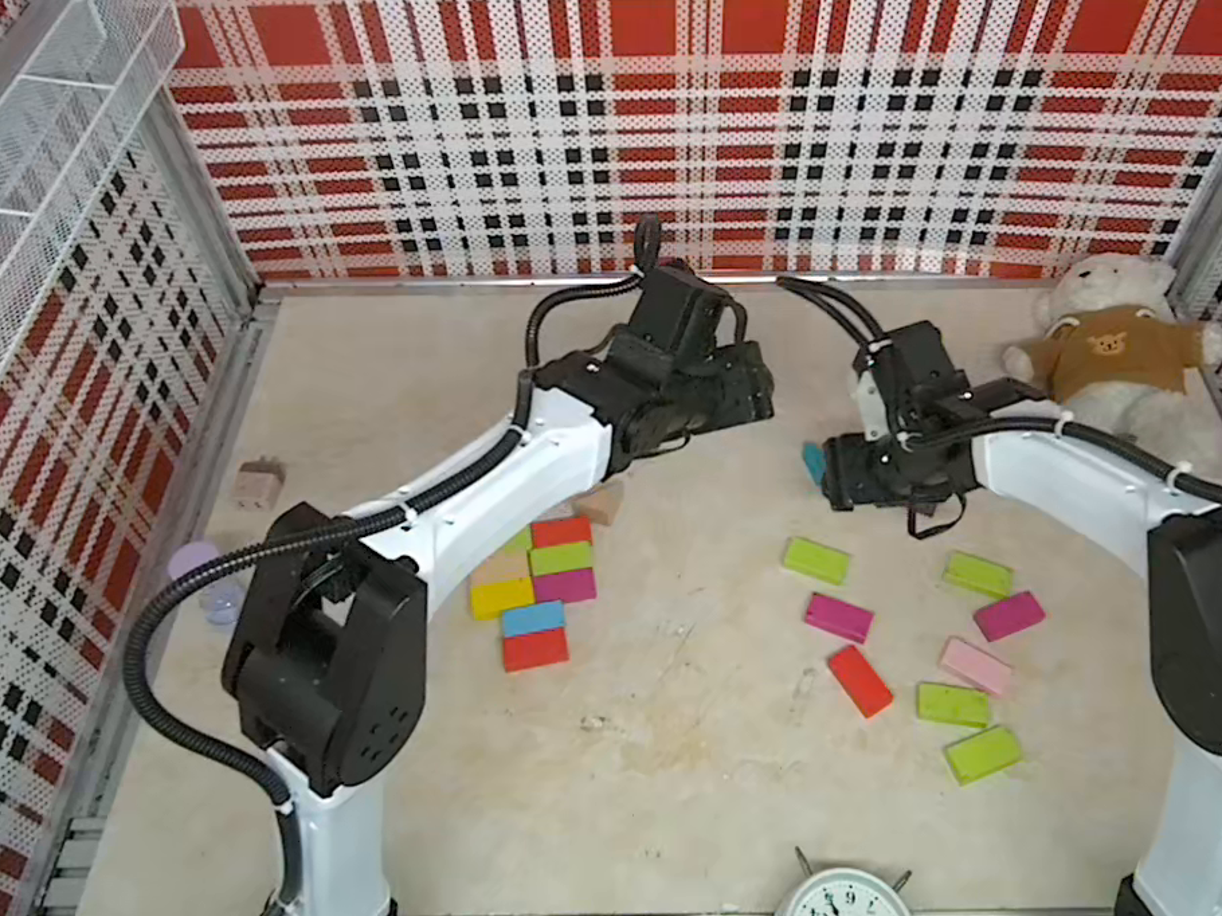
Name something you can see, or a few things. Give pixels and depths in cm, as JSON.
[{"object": "blue rectangular block", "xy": [520, 619], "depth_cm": 95.2}, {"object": "red block", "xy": [578, 532], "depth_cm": 100.8}, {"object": "pink rectangular block", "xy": [971, 664], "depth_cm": 91.5}, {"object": "lime green block lowest", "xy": [976, 754], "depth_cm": 86.6}, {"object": "lime green block", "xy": [955, 704], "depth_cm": 88.5}]
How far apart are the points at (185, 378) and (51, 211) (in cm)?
47.1
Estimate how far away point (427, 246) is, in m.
1.25
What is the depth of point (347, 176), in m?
1.16
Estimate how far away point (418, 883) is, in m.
0.81
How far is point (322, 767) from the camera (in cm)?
50.0
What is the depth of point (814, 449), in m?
1.06
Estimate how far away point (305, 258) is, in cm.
125.4
